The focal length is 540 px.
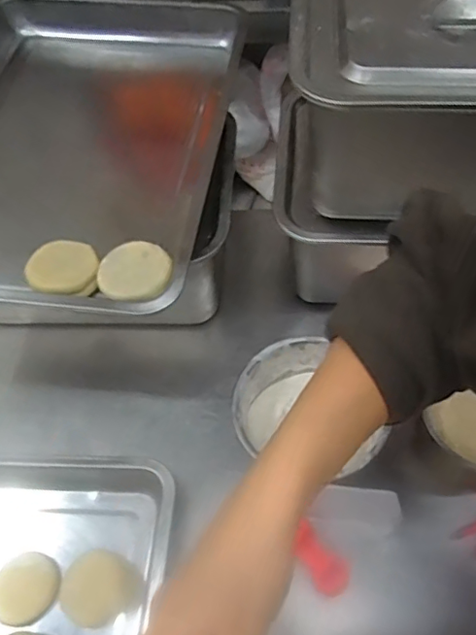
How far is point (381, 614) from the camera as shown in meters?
0.487

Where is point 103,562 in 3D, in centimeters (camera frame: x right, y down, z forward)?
(-12.5, 23.6, 51.6)

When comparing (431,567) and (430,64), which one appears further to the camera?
(431,567)

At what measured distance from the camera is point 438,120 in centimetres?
44.6

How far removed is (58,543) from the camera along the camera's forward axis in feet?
1.832

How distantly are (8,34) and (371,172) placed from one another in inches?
22.25

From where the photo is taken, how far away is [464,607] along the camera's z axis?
49.4 centimetres

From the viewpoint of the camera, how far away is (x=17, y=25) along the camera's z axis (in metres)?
0.778

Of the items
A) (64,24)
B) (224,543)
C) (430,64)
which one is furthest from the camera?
(64,24)

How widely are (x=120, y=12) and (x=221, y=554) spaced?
28.47 inches

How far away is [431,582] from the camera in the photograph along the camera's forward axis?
50.7 cm

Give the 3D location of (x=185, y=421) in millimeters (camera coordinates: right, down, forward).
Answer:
(-56, 120, 610)

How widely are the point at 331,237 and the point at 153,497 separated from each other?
328mm

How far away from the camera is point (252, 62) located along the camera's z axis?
146.8 centimetres

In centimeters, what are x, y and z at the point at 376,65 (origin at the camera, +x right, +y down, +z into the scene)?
(12.1, -21.2, 46.6)

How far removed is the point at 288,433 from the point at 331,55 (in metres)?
0.360

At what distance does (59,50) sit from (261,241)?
37.4 centimetres

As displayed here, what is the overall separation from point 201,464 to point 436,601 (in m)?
0.272

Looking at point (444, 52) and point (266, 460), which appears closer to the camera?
point (266, 460)

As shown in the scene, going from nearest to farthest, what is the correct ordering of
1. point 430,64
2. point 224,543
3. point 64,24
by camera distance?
point 224,543 < point 430,64 < point 64,24

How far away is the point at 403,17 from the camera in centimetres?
50.3

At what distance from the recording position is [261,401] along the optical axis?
60.1 cm
